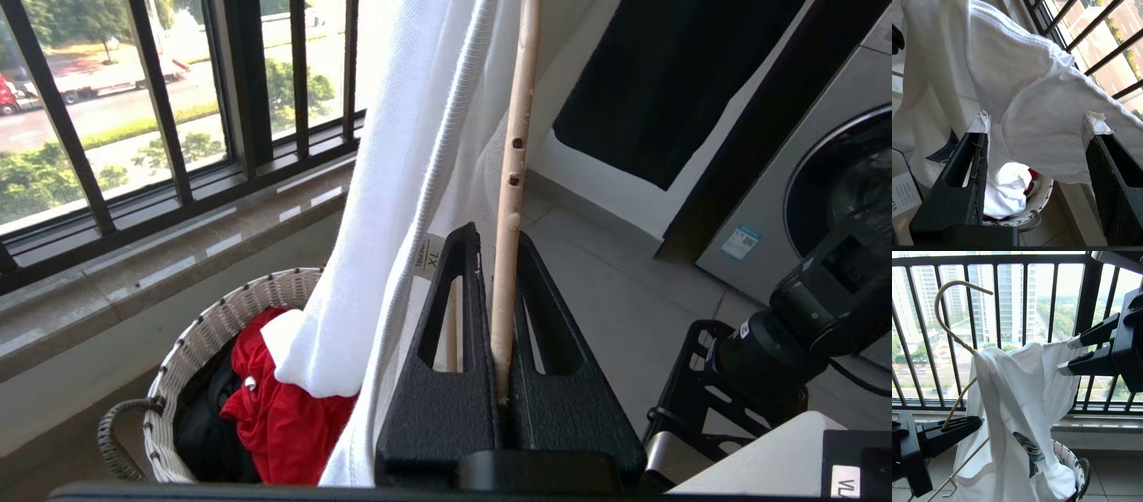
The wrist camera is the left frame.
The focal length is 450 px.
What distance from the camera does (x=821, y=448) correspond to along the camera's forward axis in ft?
0.812

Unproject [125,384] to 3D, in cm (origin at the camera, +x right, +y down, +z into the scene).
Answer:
(-66.3, 26.0, 92.9)

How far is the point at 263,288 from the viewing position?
0.795 m

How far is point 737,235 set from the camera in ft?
4.917

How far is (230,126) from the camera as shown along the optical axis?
3.181ft

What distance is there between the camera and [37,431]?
2.703 feet

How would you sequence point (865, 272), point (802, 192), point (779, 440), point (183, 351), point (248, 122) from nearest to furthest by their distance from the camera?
point (779, 440) → point (865, 272) → point (183, 351) → point (248, 122) → point (802, 192)

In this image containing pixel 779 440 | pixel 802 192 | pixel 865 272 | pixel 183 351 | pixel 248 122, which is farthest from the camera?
pixel 802 192

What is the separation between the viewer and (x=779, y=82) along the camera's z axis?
1.242 meters

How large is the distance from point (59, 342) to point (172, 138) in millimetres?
395

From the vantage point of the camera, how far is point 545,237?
5.788 ft

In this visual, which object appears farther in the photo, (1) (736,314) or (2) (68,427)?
(1) (736,314)

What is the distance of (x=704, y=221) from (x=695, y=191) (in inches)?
6.58

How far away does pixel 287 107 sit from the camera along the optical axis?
3.506 ft

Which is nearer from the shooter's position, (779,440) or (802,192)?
(779,440)

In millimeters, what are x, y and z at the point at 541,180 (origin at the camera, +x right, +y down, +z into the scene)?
(402, -327, 1912)

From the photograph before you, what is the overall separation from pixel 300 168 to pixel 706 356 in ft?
3.079

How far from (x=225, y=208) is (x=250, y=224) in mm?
80

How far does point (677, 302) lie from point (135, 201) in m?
1.656

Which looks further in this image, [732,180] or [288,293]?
[732,180]

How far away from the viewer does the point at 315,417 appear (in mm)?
628

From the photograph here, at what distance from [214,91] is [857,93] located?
1540mm

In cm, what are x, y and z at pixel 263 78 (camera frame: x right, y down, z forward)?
(-37.8, -37.1, 92.8)
